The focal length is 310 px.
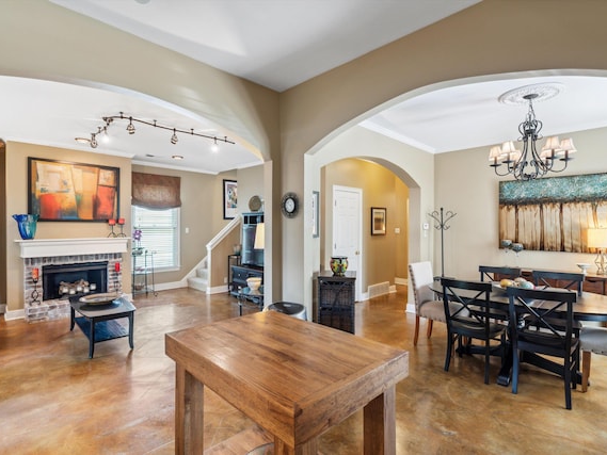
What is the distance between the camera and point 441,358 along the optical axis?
11.3 feet

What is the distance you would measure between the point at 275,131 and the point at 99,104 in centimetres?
198

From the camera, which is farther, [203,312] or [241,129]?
[203,312]

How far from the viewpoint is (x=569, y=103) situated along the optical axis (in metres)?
3.64

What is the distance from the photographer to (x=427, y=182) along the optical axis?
18.2 ft

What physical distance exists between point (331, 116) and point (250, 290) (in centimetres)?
303

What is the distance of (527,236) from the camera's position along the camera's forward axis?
189 inches

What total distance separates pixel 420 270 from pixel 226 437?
2.96 metres

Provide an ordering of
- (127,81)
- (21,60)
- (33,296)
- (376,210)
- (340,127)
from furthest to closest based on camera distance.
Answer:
(376,210) > (33,296) > (340,127) > (127,81) > (21,60)

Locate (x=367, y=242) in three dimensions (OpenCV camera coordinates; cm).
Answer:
(126, 29, 620)

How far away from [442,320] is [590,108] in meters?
3.08

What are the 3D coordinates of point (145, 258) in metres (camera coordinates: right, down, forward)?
(-3.46, 0.68, 6.78)

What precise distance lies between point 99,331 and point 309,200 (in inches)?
122

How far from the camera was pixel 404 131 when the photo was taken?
4.60 meters

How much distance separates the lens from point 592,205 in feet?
14.1

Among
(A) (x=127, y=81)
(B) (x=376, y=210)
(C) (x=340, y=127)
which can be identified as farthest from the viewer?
(B) (x=376, y=210)

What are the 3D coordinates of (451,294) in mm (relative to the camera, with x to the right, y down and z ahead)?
(1497, 679, 3199)

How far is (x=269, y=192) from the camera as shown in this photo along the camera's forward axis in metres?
3.46

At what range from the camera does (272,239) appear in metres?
3.45

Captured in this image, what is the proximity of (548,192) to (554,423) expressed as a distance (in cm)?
347

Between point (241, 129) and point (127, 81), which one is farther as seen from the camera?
point (241, 129)

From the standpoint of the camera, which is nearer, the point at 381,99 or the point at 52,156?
the point at 381,99

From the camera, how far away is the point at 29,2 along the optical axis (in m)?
1.90
